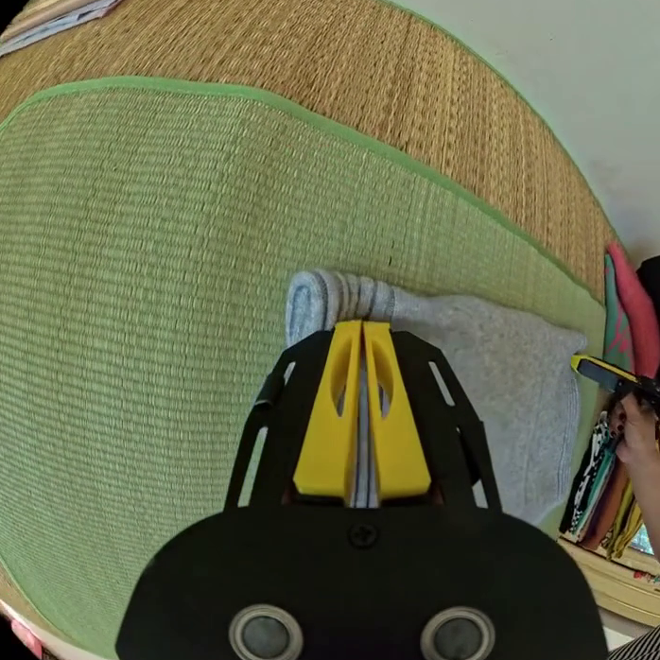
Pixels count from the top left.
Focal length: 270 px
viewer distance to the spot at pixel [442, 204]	8.5 inches
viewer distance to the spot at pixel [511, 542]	1.5 inches
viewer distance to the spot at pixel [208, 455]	6.5 inches
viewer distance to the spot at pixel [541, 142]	11.3 inches
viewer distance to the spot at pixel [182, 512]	6.2 inches
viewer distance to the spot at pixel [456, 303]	8.2 inches
